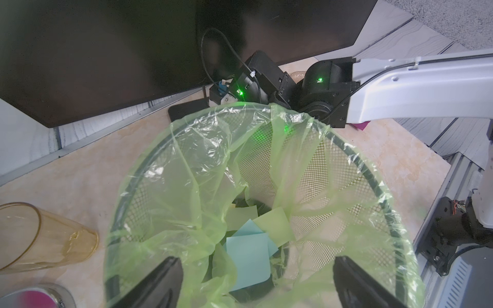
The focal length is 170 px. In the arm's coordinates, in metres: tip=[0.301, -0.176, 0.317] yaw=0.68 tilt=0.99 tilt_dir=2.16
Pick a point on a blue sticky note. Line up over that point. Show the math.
Blue sticky note: at (247, 250)
Spot straight below the gripper: (230, 261)
Gap right in the image ≈ 0.024 m
Gap up in the image ≈ 0.014 m
Image right, in the arm's axes = (cos(yaw), sin(yaw)) = (cos(0.68), sin(0.68)) = (0.778, 0.629)
Image up, in the arm's axes = (-sin(yaw), cos(yaw)) = (-0.629, 0.778)
Move = gap right × image right + gap up × image up = 0.024 × (0.778, 0.629) + 0.014 × (-0.629, 0.778) = (0.010, 0.026) m
Target = tip + move = (0.301, -0.176) + (0.010, 0.026) = (0.311, -0.150) m
Distance to move = √(0.010² + 0.026²) = 0.028 m
Already lined up (within 0.02 m)? 0.028 ≥ 0.02, so no
